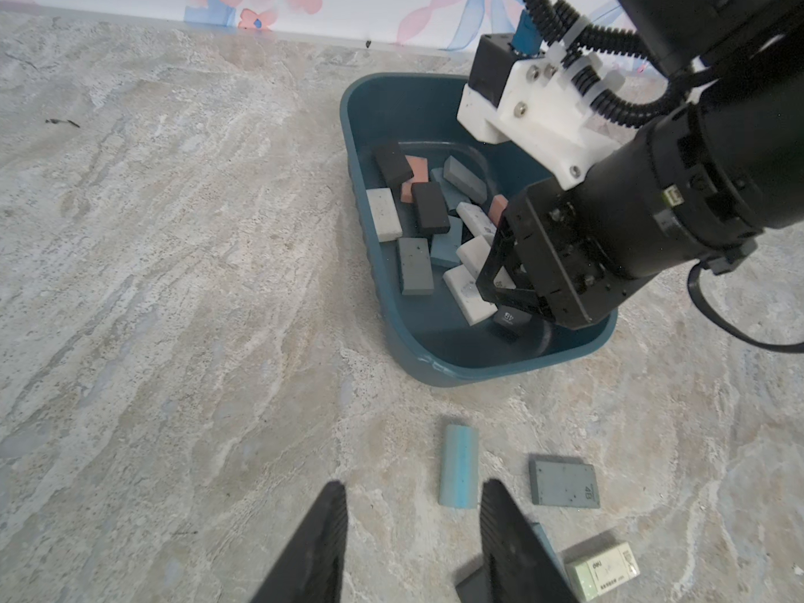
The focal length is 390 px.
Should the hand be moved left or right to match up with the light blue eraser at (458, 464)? Right
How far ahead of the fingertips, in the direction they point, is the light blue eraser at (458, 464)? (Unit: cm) 10.3 centimeters
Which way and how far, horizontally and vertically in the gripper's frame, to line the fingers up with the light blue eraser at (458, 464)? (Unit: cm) Right by 2.6 centimeters; down by 11.9 centimeters
